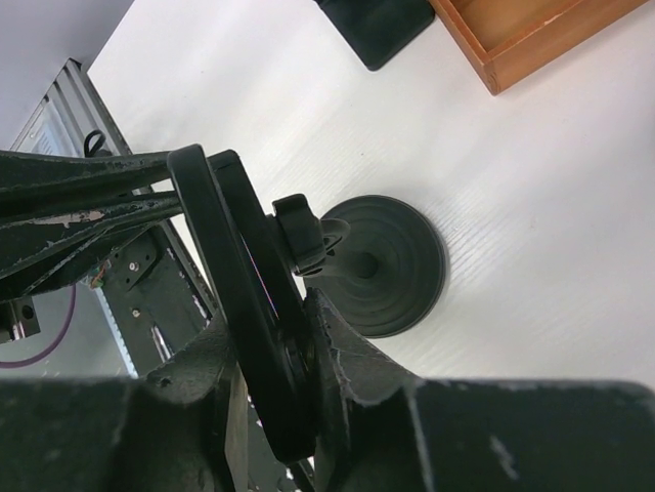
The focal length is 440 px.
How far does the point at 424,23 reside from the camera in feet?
1.24

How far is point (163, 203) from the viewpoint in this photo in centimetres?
15.0

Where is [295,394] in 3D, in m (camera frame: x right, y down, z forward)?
(-0.006, 0.029, 0.086)

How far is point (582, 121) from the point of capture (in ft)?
1.04

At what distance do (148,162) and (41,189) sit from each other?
0.04 meters

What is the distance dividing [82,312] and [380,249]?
0.41 meters

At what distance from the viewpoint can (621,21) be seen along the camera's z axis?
315 mm

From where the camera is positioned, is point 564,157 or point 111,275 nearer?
point 564,157

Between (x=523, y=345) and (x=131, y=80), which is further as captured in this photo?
(x=131, y=80)

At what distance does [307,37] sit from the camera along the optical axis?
43.9 centimetres

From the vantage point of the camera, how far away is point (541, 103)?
12.99 inches

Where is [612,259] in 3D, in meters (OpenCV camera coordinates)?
(0.180, 0.009, 0.296)

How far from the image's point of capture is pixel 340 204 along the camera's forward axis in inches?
15.14

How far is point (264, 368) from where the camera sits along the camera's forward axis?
86 millimetres

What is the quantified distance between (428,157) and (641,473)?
346mm

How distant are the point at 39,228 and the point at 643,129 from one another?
343 mm

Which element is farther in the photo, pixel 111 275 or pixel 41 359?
pixel 41 359
